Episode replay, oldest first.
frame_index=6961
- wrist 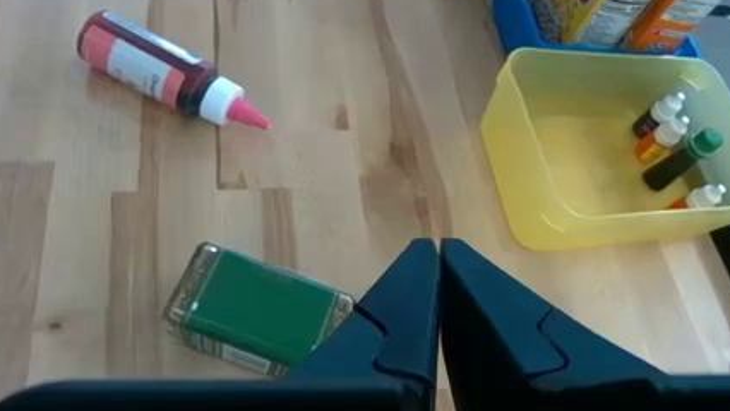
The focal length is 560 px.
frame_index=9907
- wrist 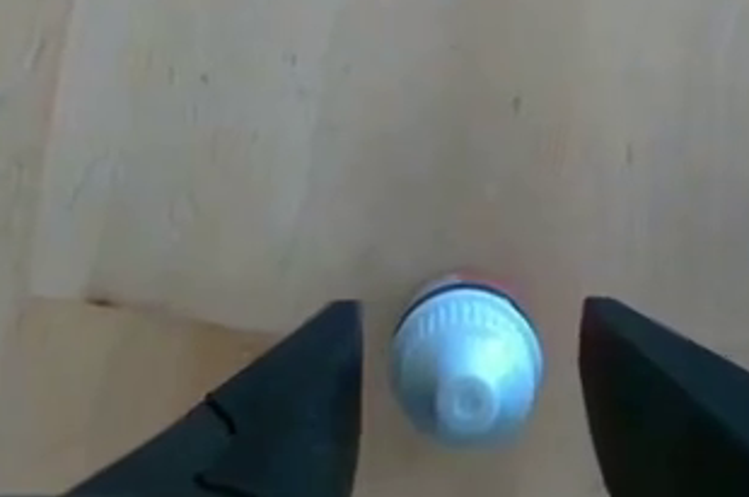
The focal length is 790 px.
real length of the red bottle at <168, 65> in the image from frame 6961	12.0 centimetres
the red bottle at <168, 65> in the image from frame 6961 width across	3.4 centimetres
